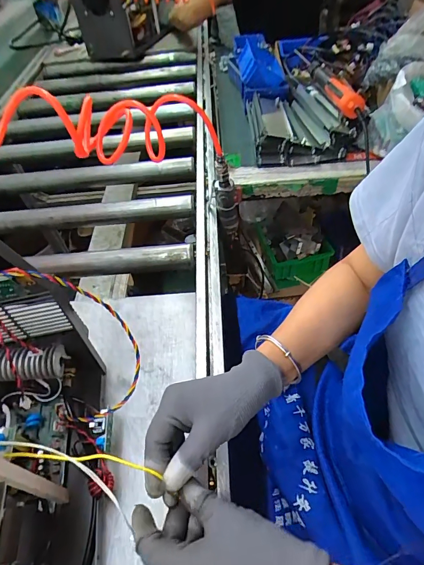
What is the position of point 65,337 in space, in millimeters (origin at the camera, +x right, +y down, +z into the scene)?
(-188, 71, 455)

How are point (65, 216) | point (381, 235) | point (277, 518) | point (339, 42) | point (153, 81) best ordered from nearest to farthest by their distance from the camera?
point (381, 235), point (277, 518), point (65, 216), point (339, 42), point (153, 81)

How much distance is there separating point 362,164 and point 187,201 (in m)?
0.36

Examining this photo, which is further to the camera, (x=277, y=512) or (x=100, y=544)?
(x=277, y=512)

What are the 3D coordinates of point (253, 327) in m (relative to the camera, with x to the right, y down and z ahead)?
(0.074, 0.078, 0.623)

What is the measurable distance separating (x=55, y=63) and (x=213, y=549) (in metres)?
1.76

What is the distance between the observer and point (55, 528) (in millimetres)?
380

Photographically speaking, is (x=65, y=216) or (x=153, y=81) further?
(x=153, y=81)

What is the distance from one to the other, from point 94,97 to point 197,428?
1.24 meters

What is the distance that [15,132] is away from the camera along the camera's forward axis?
1.16 meters

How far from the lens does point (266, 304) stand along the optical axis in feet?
2.18

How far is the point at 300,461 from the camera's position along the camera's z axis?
1.537ft

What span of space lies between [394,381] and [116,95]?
1242 mm

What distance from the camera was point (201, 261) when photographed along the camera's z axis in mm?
625

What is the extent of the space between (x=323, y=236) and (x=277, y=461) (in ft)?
2.26

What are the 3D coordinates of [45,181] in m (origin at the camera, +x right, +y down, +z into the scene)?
(-0.426, -0.257, 0.906)

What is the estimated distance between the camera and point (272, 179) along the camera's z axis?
28.36 inches

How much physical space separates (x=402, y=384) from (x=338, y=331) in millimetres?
92

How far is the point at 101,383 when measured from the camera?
0.49 m

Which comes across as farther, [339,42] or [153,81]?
[153,81]

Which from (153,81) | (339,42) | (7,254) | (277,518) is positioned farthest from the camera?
(153,81)

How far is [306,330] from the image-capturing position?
384mm

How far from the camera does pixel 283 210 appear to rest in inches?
41.95
